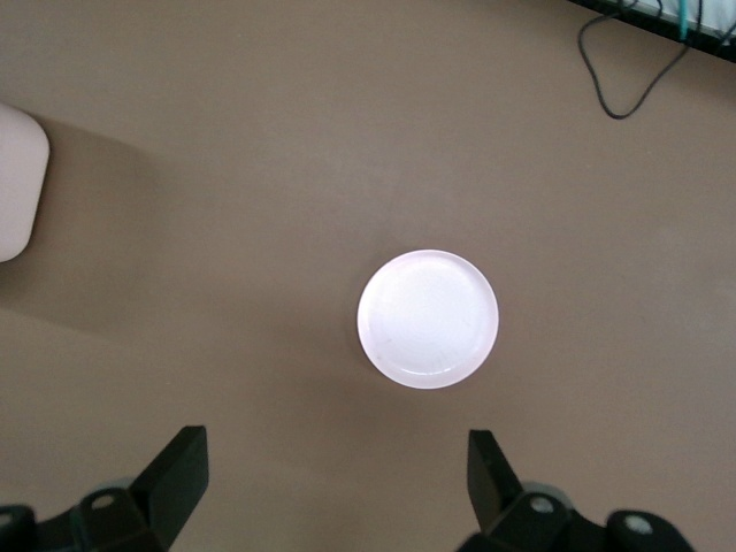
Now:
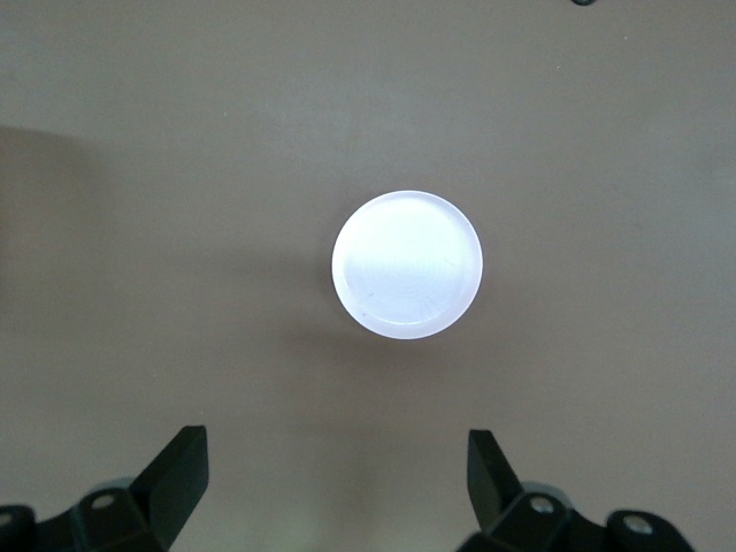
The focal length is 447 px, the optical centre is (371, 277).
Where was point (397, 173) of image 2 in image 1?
[432, 233]
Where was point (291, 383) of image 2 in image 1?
[298, 412]
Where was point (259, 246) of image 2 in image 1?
[294, 277]
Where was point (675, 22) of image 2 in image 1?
[693, 147]
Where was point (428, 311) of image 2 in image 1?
[440, 364]
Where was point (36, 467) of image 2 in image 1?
[31, 454]
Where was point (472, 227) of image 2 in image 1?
[492, 293]
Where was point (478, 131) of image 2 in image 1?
[511, 209]
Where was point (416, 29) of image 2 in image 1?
[470, 112]
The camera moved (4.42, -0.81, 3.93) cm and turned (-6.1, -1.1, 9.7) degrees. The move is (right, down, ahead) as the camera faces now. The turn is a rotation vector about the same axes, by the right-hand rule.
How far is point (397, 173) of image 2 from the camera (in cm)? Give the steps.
In image 1: (432, 233)
Lens distortion: small
Corrected for the turn = (432, 233) rotated by (6.1, 1.1, -9.7) degrees = (429, 174)
Parallax in x = 429 - 397 = 32 px
Pixels from centre = 429 - 371 = 58 px
Depth = (focal length * move right - pixels from centre * move ahead) / parallax = (447 * 4.42 - 58 * 3.93) / 32 = (1975.74 - 227.94) / 32 = 1747.8 / 32 = 54.6 cm
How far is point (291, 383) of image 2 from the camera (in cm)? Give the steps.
In image 1: (298, 412)
Lens distortion: small
Corrected for the turn = (298, 412) rotated by (6.1, 1.1, -9.7) degrees = (328, 371)
Parallax in x = 328 - 291 = 37 px
Pixels from centre = 328 - 371 = -43 px
Depth = (focal length * move right - pixels from centre * move ahead) / parallax = (447 * 4.42 - (-43) * 3.93) / 37 = (1975.74 - (-168.99)) / 37 = 2144.73 / 37 = 58.0 cm
